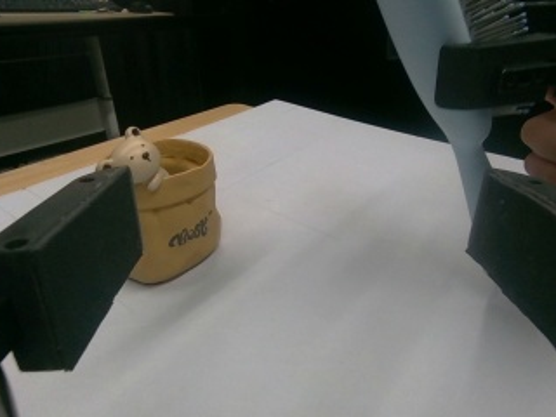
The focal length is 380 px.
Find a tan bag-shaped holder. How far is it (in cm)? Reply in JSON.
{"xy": [178, 211], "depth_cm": 24.5}
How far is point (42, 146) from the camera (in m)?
1.740
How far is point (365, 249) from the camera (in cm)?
30.5
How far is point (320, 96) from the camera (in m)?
1.434
